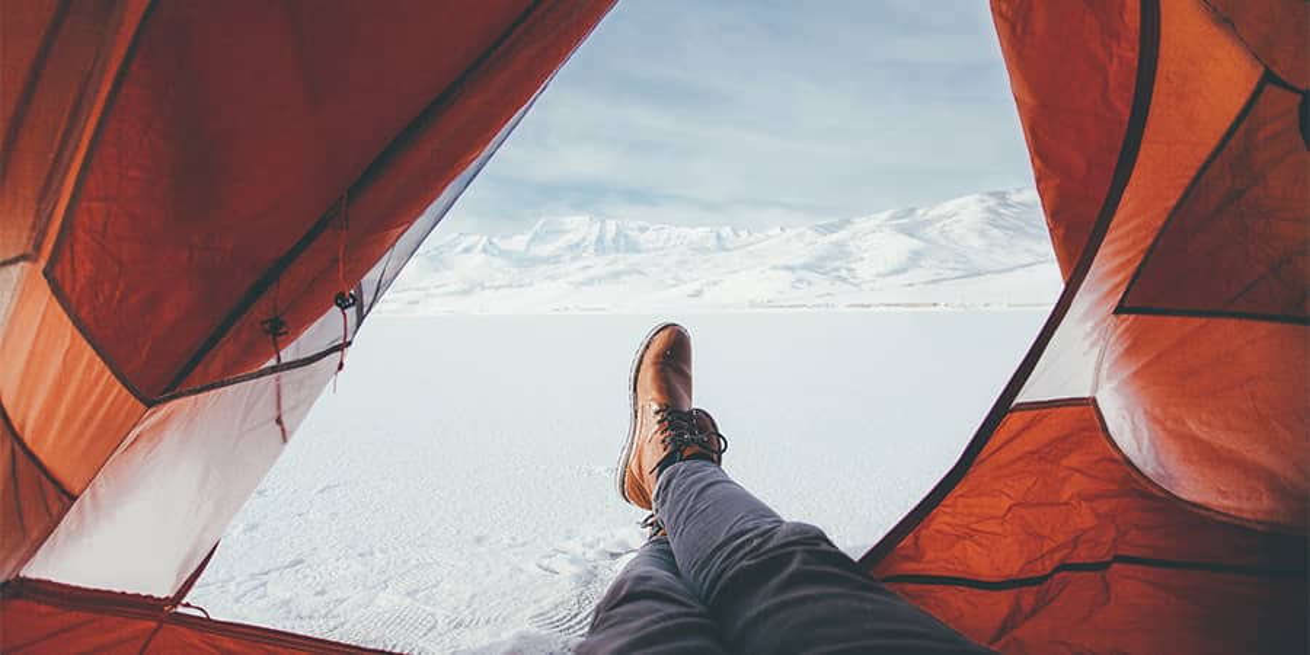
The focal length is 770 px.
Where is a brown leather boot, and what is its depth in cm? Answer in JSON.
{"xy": [664, 415], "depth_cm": 115.5}
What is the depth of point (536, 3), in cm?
77.1
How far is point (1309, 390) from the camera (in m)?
0.667
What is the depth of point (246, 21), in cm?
63.0
